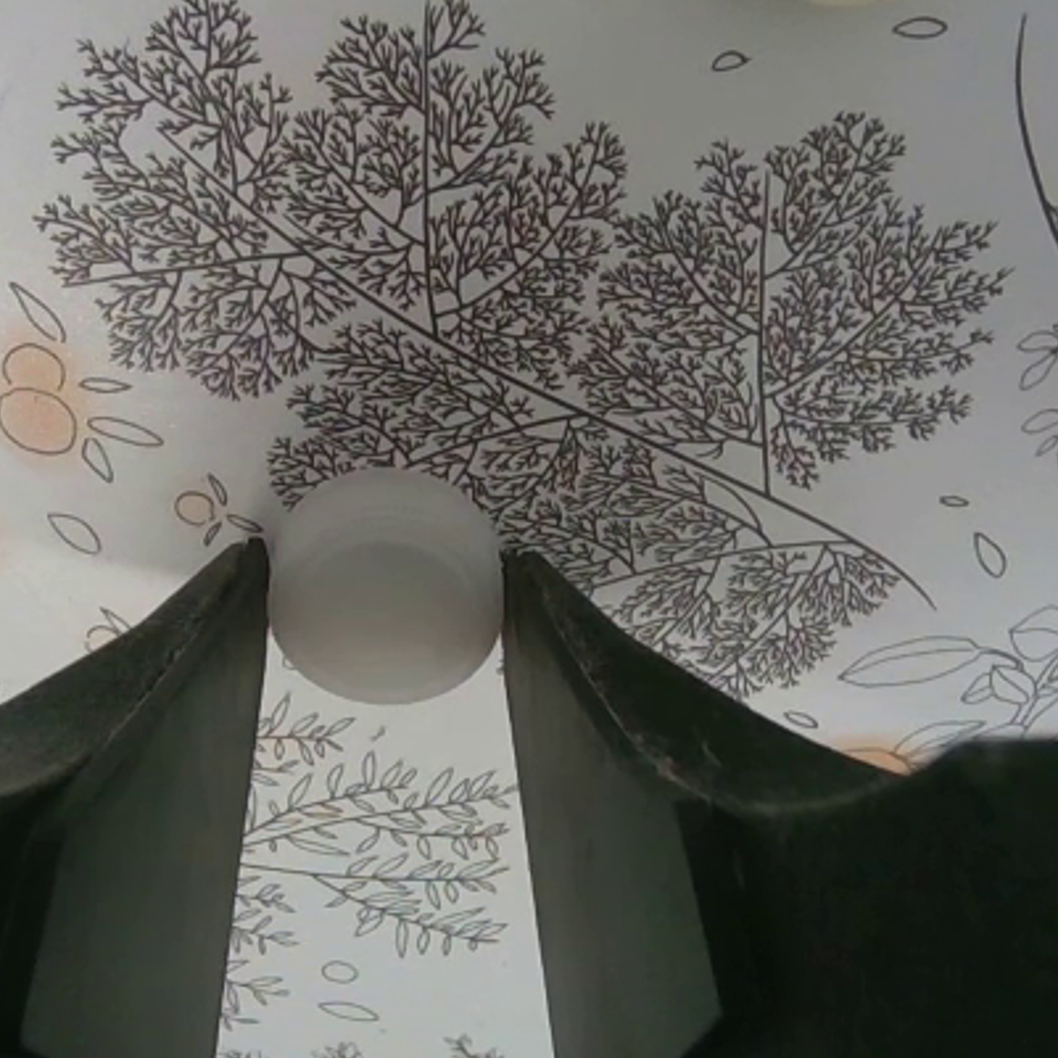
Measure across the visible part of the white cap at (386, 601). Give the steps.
True span: about 3.2 cm
Opposite edges: (386, 470), (386, 703)
Span in the image = 703 - 470 = 233 px
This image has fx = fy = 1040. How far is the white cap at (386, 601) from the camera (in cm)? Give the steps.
Distance = focal length * true span / span in the image = 1040 * 3.2 / 233 = 14.3 cm
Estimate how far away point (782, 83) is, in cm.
12.0
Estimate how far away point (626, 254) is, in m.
0.130
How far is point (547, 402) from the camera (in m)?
0.139
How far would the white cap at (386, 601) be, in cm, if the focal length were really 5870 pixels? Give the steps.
Distance = focal length * true span / span in the image = 5870 * 3.2 / 233 = 80.6 cm
